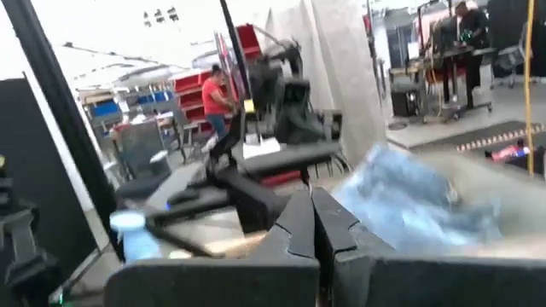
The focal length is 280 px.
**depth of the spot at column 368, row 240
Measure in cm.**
The depth is 6.6 cm.

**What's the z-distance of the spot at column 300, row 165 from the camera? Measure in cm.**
Somewhere near 81.5 cm.

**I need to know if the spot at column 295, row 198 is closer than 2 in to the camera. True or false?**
False

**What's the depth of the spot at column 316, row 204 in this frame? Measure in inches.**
Around 3.5 in.

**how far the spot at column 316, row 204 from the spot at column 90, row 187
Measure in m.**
The distance is about 0.579 m.

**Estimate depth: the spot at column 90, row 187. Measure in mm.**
The depth is 531 mm.

